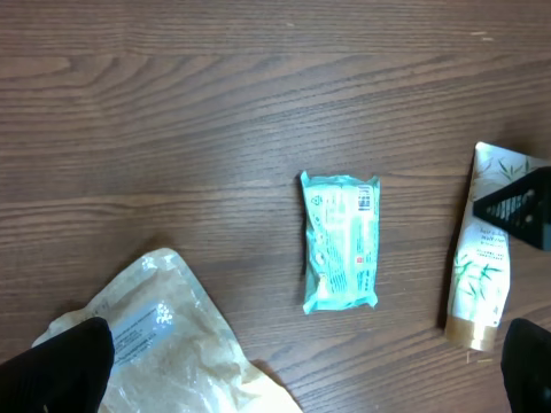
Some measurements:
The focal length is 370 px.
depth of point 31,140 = 33.2 cm.
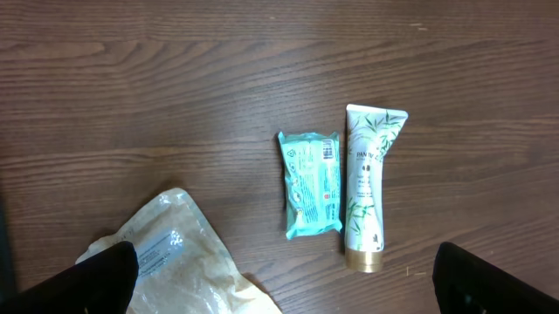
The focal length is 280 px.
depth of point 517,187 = 44.7 cm.
